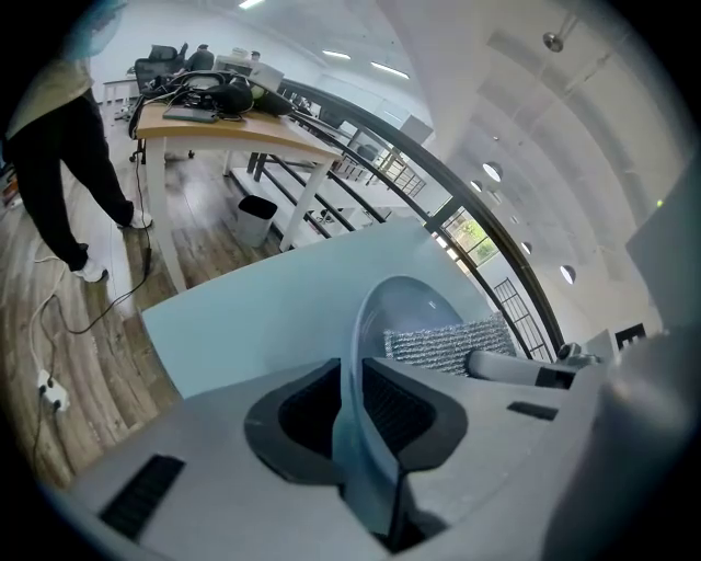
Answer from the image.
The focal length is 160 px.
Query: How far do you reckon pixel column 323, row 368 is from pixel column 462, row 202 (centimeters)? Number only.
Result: 86.8
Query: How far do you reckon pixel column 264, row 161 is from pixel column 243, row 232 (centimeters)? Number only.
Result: 77.8
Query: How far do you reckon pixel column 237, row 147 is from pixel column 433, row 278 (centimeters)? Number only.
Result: 67.7
